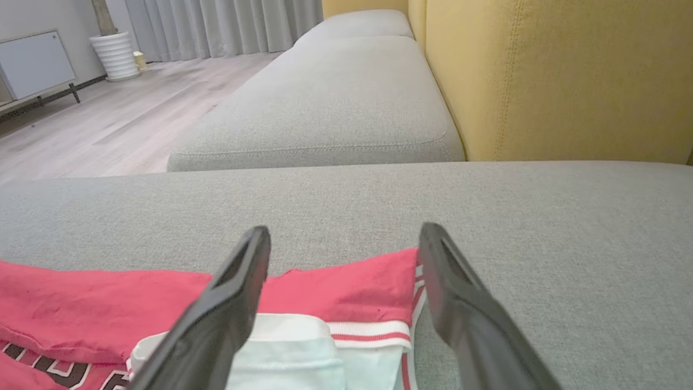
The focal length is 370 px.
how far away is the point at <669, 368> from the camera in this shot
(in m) Roughly 0.204 meters from the viewpoint.
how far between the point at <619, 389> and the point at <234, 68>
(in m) ~3.407 meters
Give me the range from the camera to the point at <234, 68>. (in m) Around 3.189 meters.
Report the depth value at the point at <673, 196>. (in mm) About 362 millimeters.
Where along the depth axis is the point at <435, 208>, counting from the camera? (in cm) Estimated at 35.6 centimeters.
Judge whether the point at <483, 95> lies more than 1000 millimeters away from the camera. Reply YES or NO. NO.
